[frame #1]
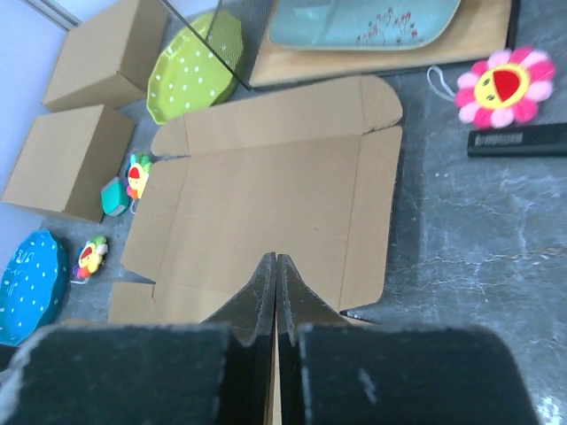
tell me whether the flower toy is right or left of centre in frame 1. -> right
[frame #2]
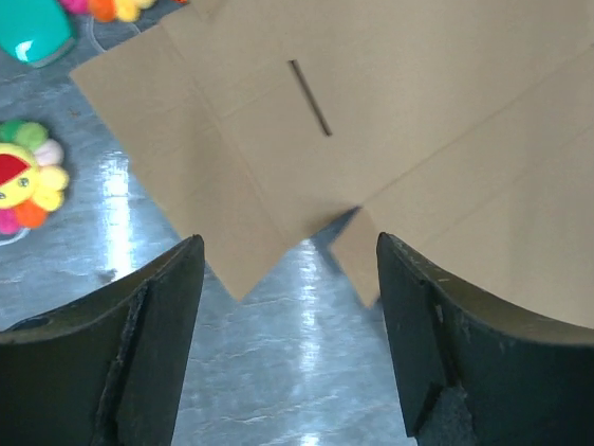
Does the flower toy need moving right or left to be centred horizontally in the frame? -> right
